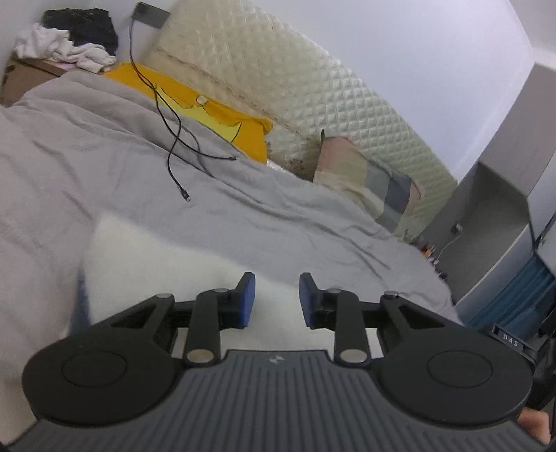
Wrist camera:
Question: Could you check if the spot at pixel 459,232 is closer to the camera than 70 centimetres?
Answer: No.

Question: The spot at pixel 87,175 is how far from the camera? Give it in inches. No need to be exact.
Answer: 13 inches.

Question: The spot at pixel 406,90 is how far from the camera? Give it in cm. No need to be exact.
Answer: 112 centimetres.

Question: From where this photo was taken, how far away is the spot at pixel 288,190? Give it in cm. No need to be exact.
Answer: 76 centimetres.

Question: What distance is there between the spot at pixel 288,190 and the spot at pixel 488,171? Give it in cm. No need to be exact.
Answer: 154 centimetres.

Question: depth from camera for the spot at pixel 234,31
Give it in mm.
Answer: 829 millimetres.

